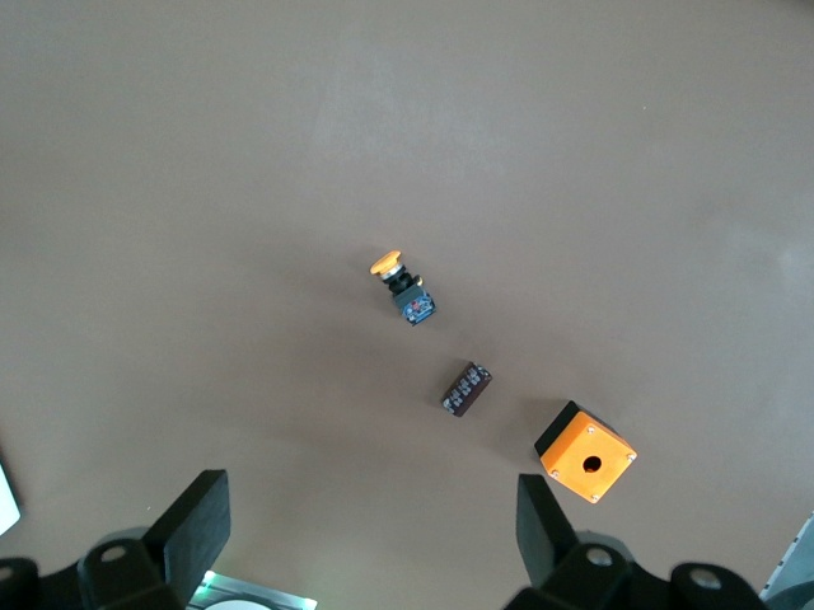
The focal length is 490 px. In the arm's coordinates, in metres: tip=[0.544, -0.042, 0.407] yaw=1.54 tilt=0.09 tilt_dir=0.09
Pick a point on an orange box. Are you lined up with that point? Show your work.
Orange box: pixel (583, 454)
Going straight down, the gripper lands at: (392, 289)
Error right in the picture: about 0.211 m
Error up in the picture: about -0.183 m
Picture right, in the arm's axes = (cos(yaw), sin(yaw)) = (cos(1.54), sin(1.54)) = (0.031, 1.000)
Picture up, in the arm's axes = (-sin(yaw), cos(yaw)) = (-1.000, 0.031)
Move = error right * picture right + error up * picture up = 0.211 * (0.031, 1.000) + (-0.183) * (-1.000, 0.031) = (0.190, 0.205) m
Target = tip + move = (0.544, -0.042) + (0.190, 0.205) = (0.734, 0.163) m
Distance to move = sqrt(0.190^2 + 0.205^2) = 0.280 m
Lined up (within 0.02 m)? 0.280 >= 0.02, so no
